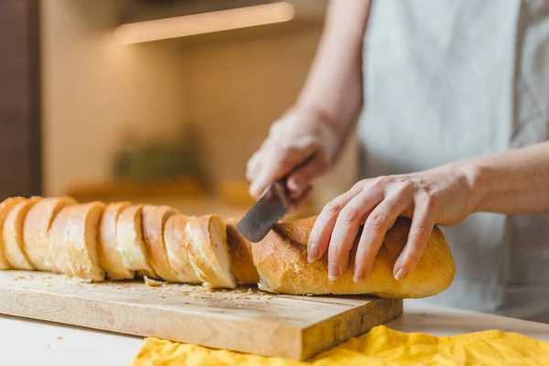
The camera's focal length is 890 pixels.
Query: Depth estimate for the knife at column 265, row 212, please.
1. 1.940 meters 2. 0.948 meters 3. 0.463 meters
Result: 2. 0.948 meters
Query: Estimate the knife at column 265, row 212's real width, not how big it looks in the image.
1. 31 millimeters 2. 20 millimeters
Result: 1. 31 millimeters
